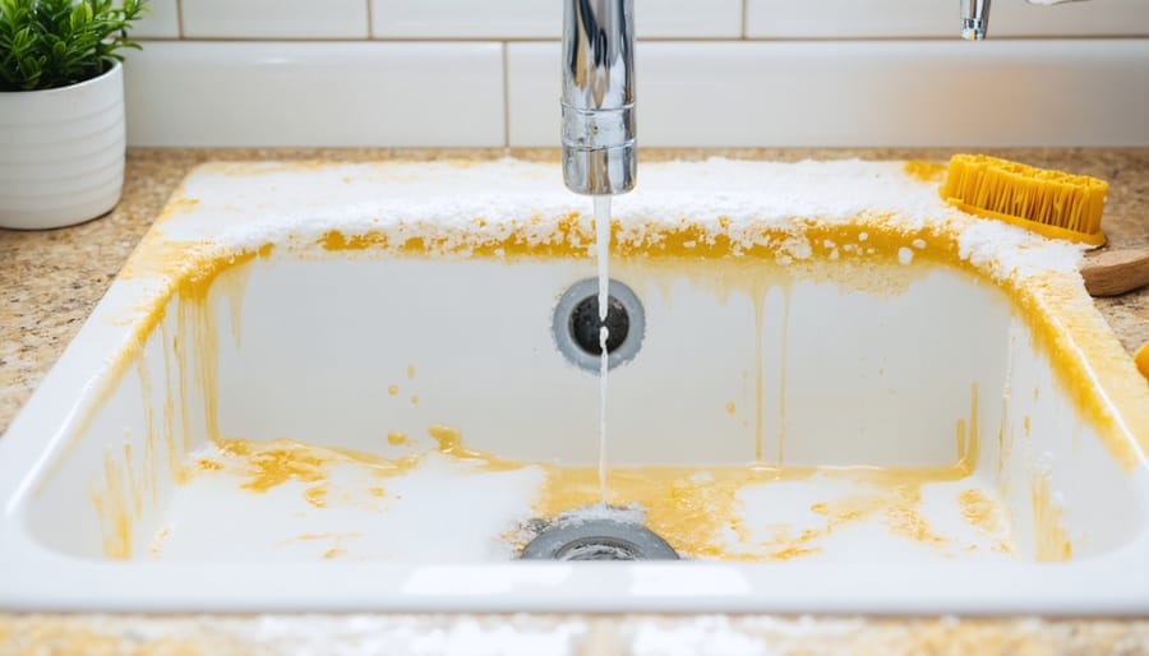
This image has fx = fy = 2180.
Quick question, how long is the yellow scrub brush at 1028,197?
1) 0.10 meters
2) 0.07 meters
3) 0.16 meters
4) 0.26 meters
1)
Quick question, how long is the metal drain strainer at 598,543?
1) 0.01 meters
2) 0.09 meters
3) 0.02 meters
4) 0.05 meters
2)
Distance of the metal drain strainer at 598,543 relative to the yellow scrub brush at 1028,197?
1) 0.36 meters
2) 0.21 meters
1)
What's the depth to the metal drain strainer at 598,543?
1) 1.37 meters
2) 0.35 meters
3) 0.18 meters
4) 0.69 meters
1)
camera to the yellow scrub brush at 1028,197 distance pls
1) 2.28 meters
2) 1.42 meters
2)
